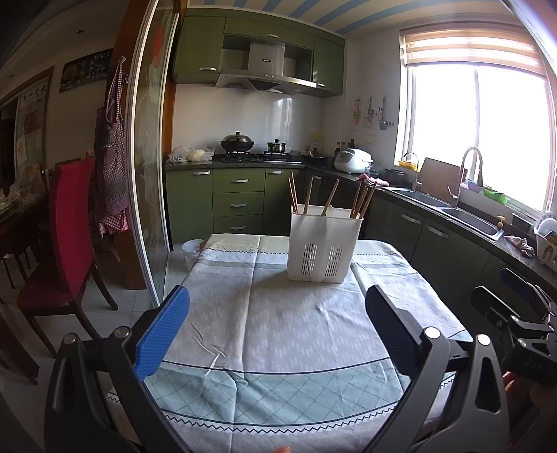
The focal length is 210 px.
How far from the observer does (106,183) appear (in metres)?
0.841

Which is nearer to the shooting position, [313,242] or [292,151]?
[313,242]

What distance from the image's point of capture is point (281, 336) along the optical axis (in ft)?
1.054

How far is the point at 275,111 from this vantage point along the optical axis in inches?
85.65

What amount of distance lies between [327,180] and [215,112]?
1.374 m

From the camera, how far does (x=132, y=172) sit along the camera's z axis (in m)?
0.720

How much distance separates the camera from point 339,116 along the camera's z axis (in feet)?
6.936

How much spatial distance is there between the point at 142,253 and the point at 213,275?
2.027 feet

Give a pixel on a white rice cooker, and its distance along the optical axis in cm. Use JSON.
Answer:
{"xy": [352, 160], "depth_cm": 162.4}

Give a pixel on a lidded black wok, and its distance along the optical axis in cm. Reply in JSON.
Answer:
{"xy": [237, 142], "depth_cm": 181.6}

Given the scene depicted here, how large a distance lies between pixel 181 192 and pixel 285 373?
1700 millimetres

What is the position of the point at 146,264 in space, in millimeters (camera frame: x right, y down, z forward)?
(-627, 170, 882)

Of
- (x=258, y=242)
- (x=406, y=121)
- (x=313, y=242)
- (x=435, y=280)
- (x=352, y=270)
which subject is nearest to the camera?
(x=313, y=242)

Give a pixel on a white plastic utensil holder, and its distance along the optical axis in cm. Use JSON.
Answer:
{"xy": [324, 244], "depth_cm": 42.4}

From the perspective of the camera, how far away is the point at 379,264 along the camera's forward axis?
549 millimetres

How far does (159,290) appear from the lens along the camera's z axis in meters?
1.140

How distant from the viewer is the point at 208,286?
0.423 m

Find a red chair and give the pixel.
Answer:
[69, 237]

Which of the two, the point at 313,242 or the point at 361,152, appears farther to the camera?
the point at 361,152

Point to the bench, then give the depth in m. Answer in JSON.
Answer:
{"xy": [279, 334], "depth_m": 0.325}

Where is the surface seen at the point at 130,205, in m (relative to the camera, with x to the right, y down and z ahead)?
(-0.624, -0.099, 0.753)

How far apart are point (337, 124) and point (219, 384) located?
2504mm
